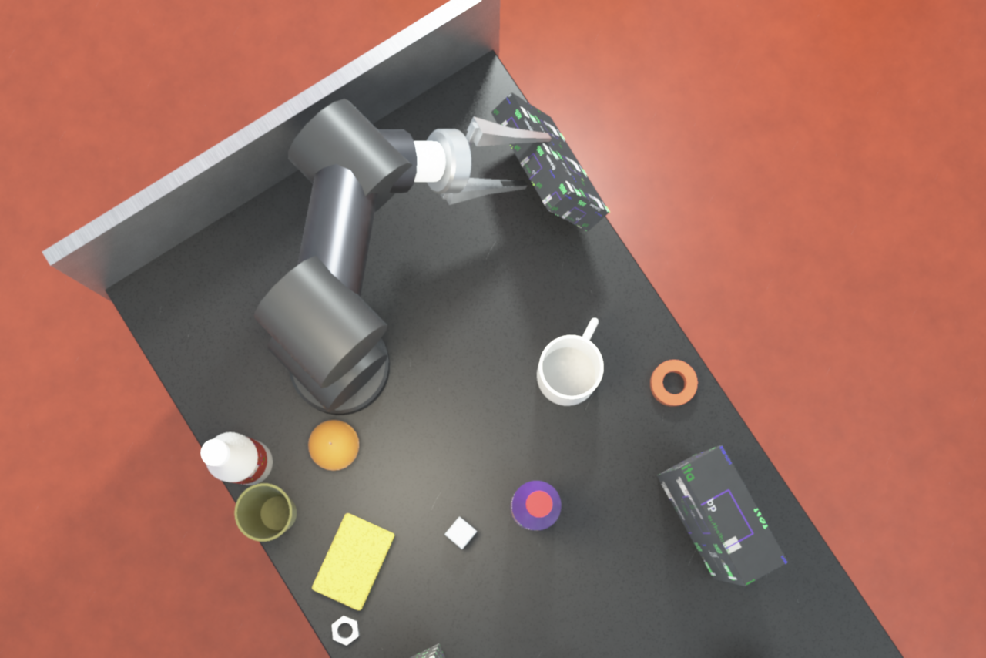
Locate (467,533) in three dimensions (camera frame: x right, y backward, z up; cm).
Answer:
(-3.3, -172.1, -26.5)

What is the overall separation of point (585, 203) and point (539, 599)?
20.42 inches

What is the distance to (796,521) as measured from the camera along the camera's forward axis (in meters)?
1.753

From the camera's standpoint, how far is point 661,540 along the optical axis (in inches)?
68.88

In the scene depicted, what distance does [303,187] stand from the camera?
182.0cm

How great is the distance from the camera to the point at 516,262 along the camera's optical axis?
180.5 centimetres

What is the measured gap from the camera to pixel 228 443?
1578 mm

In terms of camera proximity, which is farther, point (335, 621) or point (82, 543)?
point (82, 543)

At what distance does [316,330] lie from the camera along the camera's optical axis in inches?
56.10

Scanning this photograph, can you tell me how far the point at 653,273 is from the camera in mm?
2674

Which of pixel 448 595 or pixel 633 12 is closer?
pixel 448 595

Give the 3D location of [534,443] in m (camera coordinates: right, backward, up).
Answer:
(0.055, -1.768, -0.152)

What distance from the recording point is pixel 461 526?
5.651 ft

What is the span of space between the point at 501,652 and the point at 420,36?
793 mm

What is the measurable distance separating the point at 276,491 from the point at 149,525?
1.007 m

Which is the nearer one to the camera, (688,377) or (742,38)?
(688,377)

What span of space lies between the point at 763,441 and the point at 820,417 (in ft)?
0.404
